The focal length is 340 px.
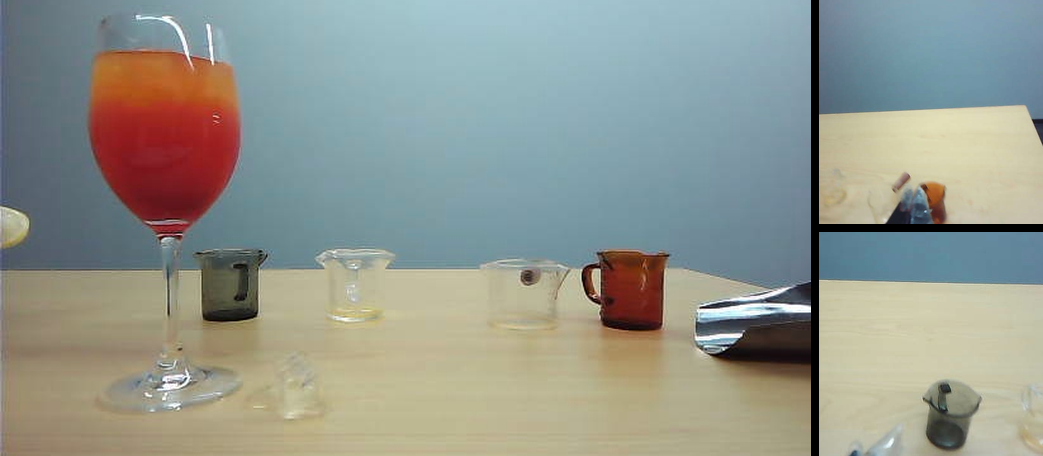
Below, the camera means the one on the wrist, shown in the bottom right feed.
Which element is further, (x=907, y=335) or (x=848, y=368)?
(x=907, y=335)

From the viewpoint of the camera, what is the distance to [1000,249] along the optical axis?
183.6cm

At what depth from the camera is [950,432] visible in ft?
1.32

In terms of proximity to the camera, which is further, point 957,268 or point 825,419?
point 957,268

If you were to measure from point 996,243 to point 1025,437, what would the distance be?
4.971 feet

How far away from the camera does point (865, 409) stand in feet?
1.48

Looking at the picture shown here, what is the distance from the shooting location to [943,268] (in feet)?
5.90

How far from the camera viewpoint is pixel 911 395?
0.48m

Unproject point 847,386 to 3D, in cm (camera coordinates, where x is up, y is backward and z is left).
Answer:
(-6.0, -48.0, 11.8)

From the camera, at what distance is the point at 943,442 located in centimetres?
41.3

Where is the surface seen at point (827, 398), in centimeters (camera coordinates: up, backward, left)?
(-7.3, -45.8, 14.0)

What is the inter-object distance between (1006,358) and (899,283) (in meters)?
0.31

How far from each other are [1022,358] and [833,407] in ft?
1.05

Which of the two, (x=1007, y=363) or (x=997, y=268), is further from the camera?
(x=997, y=268)

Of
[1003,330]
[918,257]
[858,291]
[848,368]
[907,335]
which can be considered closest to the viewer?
[848,368]

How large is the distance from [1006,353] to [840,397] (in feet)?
0.94

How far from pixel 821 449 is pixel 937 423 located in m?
0.14

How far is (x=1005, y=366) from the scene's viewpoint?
22.37 inches

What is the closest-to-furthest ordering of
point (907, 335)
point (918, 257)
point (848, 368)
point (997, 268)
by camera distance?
point (848, 368), point (907, 335), point (918, 257), point (997, 268)

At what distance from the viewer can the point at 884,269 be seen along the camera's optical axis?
169.2 centimetres

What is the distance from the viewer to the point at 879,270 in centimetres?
168.8

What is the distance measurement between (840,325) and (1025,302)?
399 mm

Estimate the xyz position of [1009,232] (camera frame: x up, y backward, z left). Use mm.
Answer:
(571, -1791, -401)
